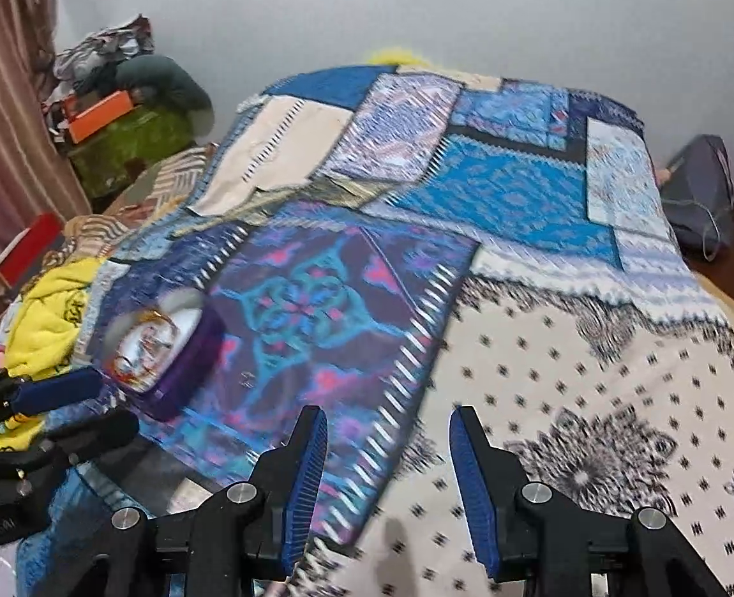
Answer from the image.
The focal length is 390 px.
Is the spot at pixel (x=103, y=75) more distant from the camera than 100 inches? No.
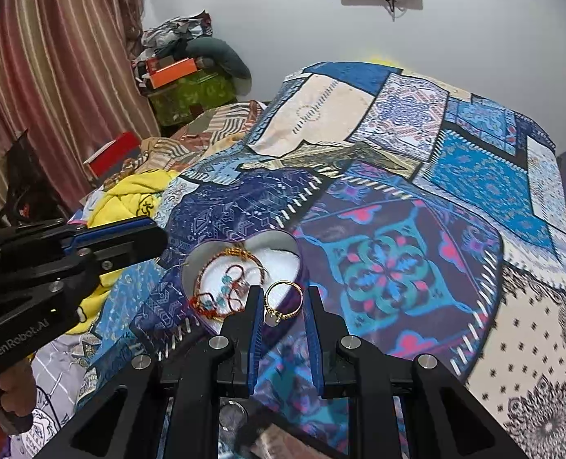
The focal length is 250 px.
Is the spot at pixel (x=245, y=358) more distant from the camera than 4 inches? No.
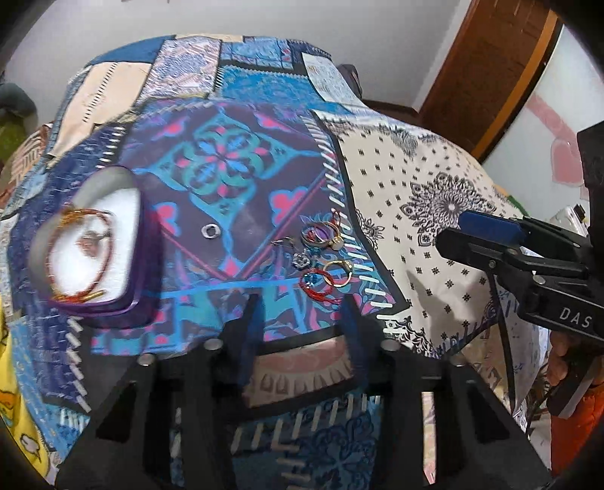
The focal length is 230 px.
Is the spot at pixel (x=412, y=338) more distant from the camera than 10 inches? No.
